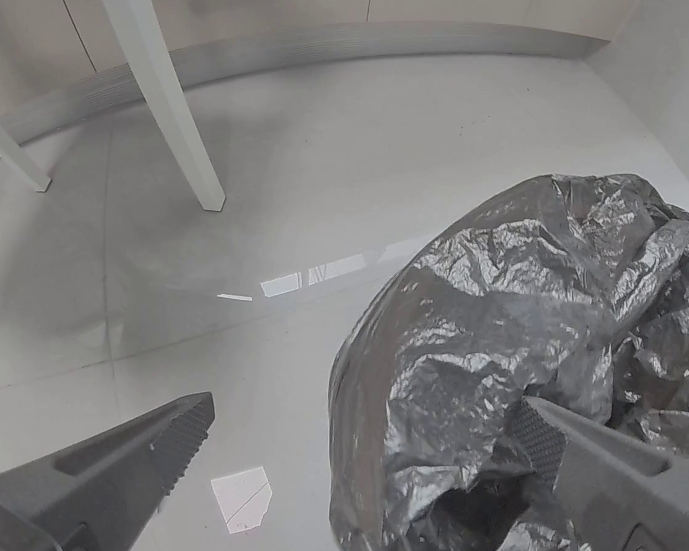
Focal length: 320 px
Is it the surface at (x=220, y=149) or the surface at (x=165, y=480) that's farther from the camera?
The surface at (x=220, y=149)
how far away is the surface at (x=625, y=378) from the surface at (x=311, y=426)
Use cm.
28.3 centimeters
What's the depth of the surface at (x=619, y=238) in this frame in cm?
12.9 centimeters
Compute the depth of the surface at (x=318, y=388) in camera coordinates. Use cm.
33.6 centimeters
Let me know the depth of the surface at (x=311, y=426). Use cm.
32.1 centimeters
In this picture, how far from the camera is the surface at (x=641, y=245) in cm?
13.1 centimeters
